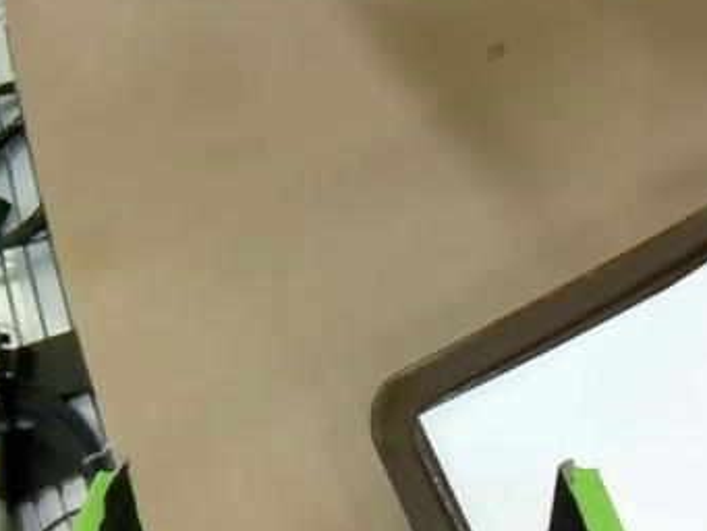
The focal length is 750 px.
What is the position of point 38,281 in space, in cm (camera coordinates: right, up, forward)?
(-31.4, -1.6, 70.2)

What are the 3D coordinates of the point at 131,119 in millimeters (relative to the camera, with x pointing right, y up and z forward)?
(-175, 115, 566)

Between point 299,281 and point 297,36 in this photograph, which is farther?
point 297,36

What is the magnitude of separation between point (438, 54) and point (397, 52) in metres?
0.031

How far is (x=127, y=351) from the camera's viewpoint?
0.493 metres

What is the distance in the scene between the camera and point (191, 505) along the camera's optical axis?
17.47 inches

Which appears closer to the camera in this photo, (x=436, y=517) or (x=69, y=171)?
(x=436, y=517)

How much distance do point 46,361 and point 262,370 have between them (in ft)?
0.975

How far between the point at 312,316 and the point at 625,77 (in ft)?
0.889

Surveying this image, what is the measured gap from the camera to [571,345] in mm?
427

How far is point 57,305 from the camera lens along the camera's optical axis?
0.684 metres

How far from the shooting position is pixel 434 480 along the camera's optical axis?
41.3 cm

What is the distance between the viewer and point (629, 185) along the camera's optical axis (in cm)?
46.0

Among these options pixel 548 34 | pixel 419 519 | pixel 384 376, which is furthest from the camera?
pixel 548 34

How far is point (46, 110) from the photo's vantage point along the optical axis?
23.26 inches

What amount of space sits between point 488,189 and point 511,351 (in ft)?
0.371

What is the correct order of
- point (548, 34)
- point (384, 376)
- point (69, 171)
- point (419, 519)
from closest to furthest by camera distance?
point (419, 519), point (384, 376), point (548, 34), point (69, 171)

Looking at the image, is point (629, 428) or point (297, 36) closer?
point (629, 428)

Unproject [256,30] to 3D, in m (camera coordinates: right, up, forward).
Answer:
(-0.077, 0.187, 0.572)

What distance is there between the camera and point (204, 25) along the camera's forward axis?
586 mm

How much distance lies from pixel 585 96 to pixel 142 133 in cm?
33.1

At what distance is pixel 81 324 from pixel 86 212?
3.55 inches

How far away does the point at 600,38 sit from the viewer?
50.5 centimetres
